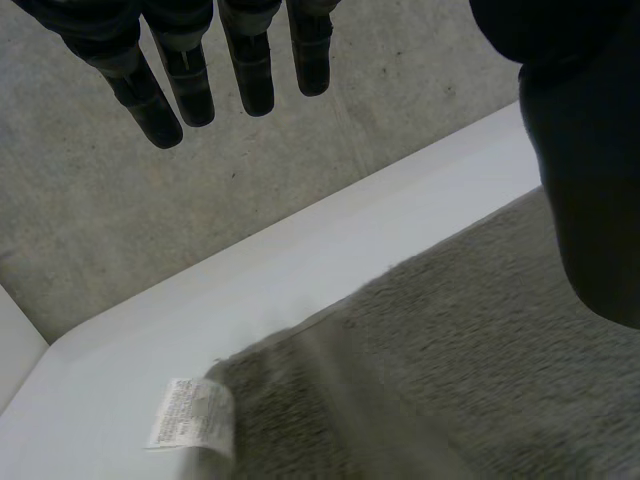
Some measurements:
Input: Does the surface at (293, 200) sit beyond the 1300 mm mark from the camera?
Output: No.
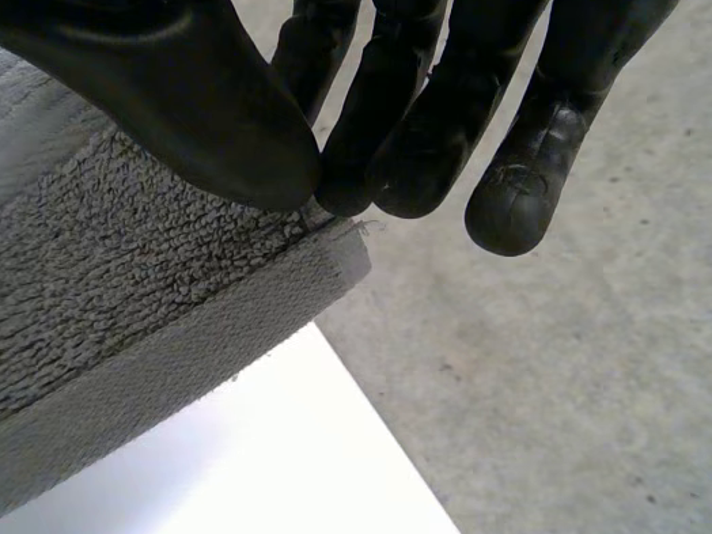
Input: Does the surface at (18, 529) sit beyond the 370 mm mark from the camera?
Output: No.
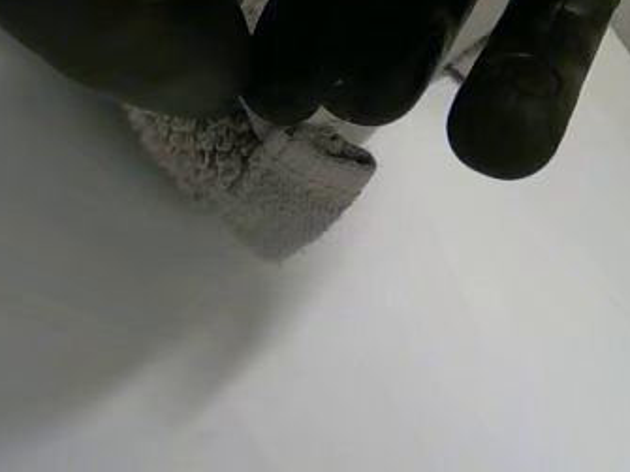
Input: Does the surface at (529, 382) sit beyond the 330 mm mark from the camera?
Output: No.
